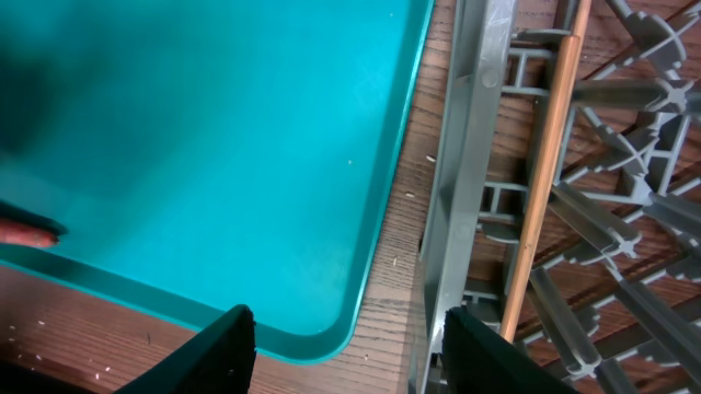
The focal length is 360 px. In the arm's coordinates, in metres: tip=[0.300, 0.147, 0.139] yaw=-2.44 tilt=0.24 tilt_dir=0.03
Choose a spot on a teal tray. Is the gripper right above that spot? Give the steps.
Teal tray: at (205, 114)
Spot straight below the gripper: (389, 193)
Error right in the image: about -0.131 m
Error up in the image: about 0.045 m
Image right, in the arm's axes = (cos(yaw), sin(yaw)) = (cos(-2.44), sin(-2.44)) = (-0.764, -0.645)
Image up, in the arm's axes = (-sin(yaw), cos(yaw)) = (0.645, -0.764)
Move = error right * image right + error up * image up = -0.131 * (-0.764, -0.645) + 0.045 * (0.645, -0.764) = (0.129, 0.050) m
Target = tip + move = (0.300, 0.147) + (0.129, 0.050) = (0.429, 0.197) m
Length of the move = sqrt(0.129^2 + 0.050^2) = 0.138 m
Lined up (within 0.02 m)? 0.138 >= 0.02, so no
